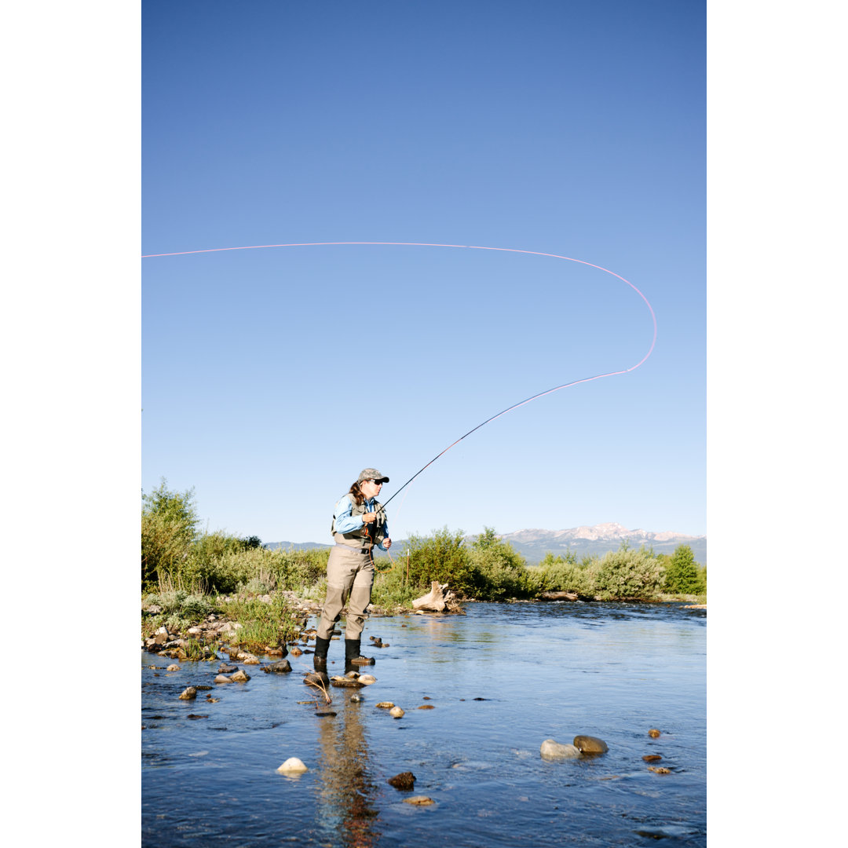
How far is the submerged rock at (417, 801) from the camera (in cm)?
308.6
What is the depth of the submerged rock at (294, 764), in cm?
349.8
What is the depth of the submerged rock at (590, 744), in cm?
402.3
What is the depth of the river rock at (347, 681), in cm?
598.4
